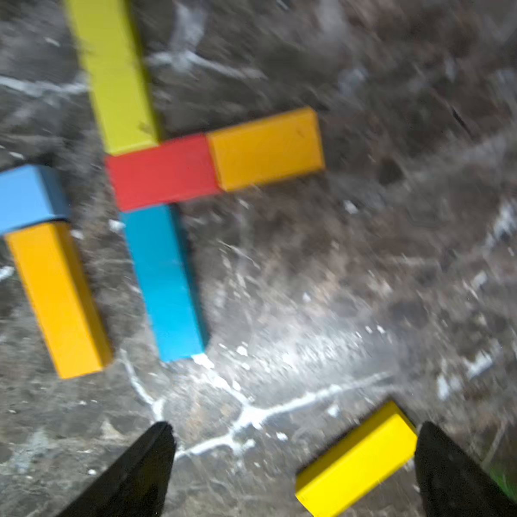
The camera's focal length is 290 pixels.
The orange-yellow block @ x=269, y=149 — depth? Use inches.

6 inches.

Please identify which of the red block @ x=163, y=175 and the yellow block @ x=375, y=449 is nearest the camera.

The red block.

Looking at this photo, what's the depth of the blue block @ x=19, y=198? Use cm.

17 centimetres.

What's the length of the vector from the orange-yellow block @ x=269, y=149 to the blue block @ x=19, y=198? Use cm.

15 centimetres.

